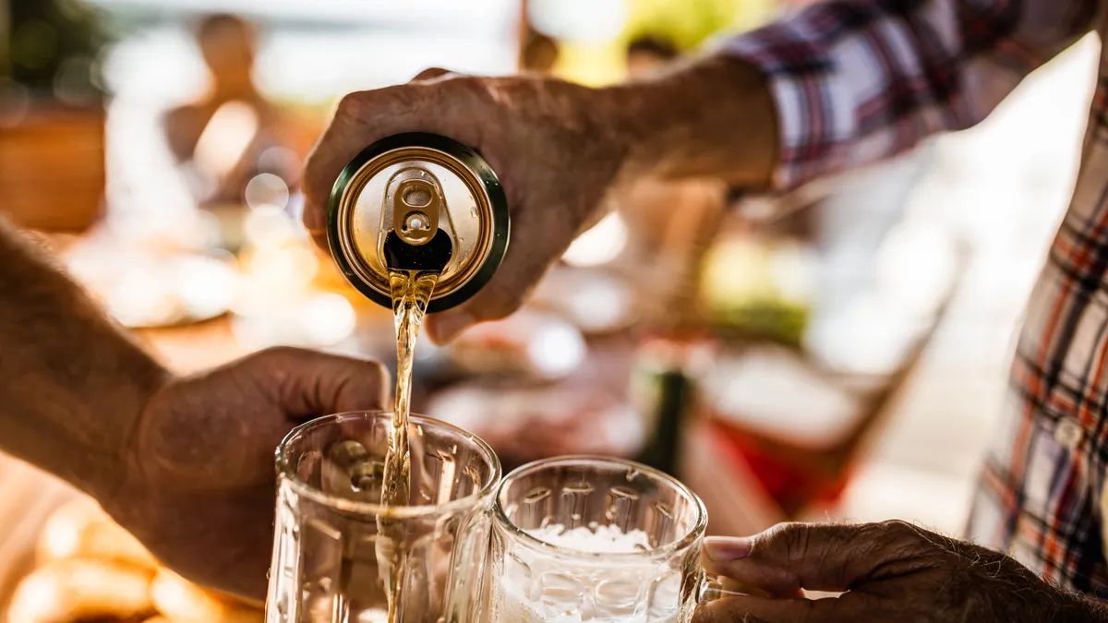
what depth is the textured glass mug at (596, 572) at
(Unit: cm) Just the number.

55.3

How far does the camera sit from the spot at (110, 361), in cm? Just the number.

74.3

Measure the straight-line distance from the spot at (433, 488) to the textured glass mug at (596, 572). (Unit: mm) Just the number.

89

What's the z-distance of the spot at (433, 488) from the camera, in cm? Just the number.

61.0

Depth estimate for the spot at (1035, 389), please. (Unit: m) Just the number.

0.796

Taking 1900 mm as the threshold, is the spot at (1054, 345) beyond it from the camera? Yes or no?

no

